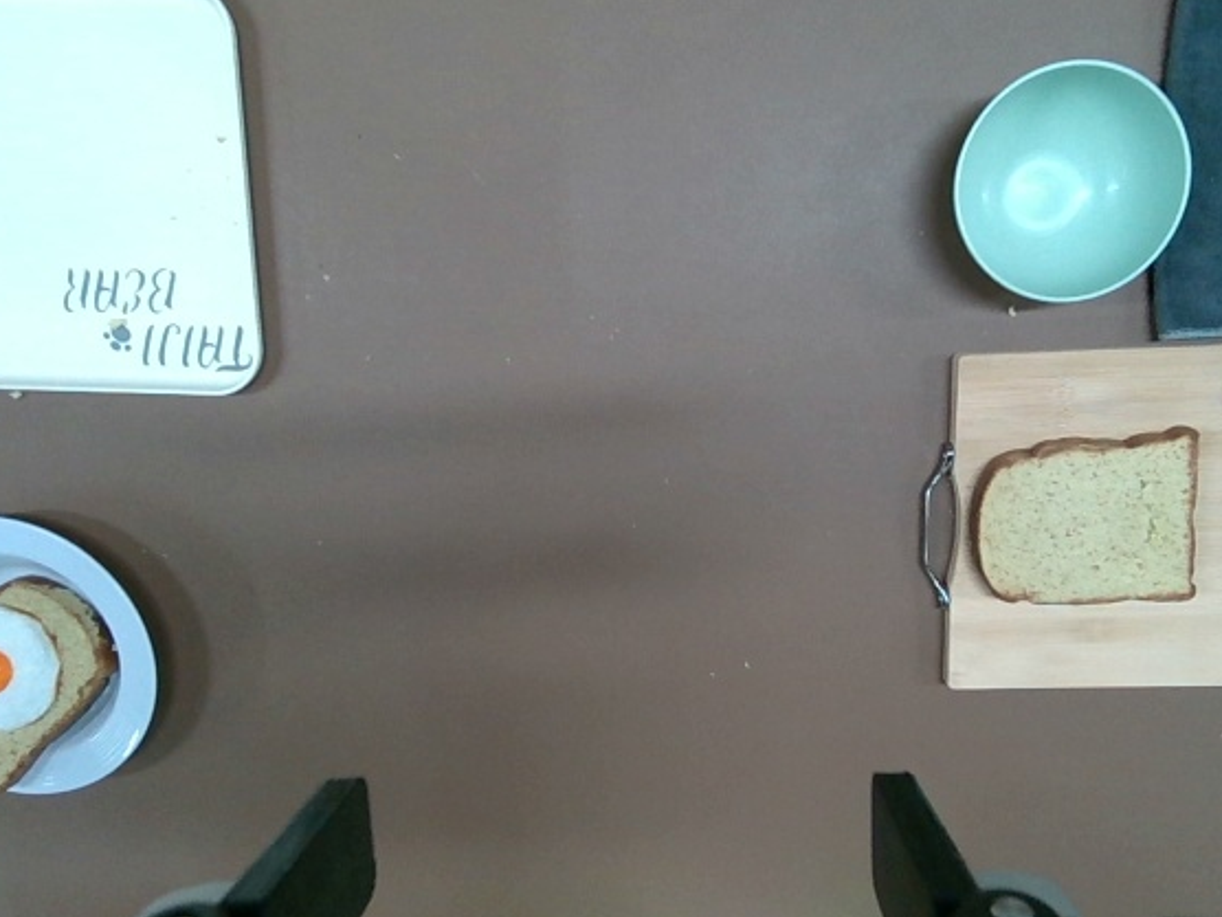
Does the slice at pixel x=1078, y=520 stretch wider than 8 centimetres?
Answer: yep
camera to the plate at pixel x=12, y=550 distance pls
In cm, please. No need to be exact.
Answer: approx. 60 centimetres
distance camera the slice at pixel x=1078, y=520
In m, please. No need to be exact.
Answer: approx. 0.56 metres
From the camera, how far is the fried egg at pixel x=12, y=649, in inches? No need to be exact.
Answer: approx. 23 inches
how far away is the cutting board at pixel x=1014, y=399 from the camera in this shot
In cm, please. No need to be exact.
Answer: approx. 55 centimetres
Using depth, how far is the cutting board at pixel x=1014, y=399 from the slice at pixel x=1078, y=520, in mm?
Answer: approx. 91 millimetres
